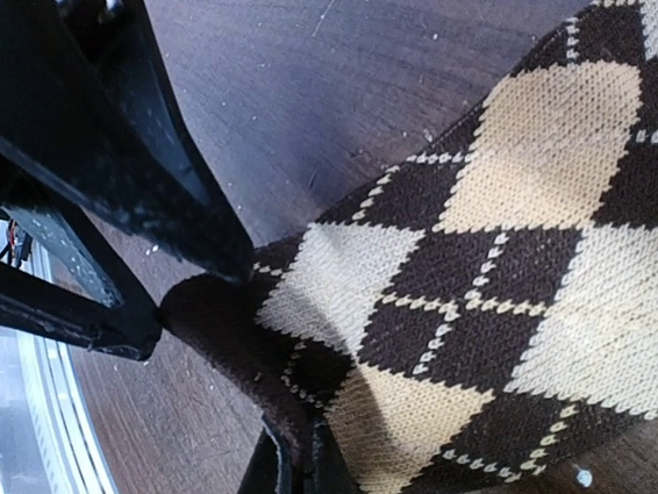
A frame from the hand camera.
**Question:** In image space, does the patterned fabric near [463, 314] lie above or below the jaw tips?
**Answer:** Above.

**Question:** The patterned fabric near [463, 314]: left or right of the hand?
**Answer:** Right.

